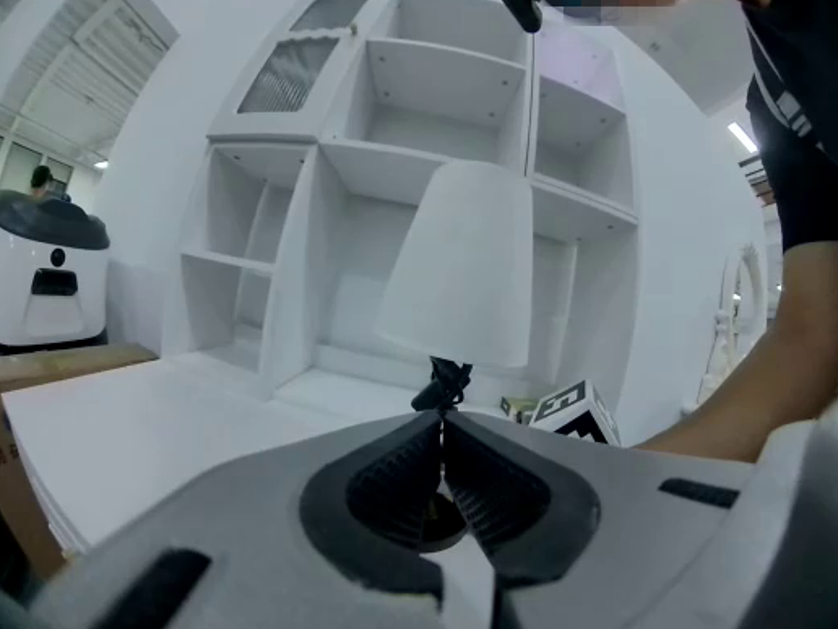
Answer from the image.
- the lamp shade_width: 4.4 in
- sensor-to-lamp shade distance: 7.1 in
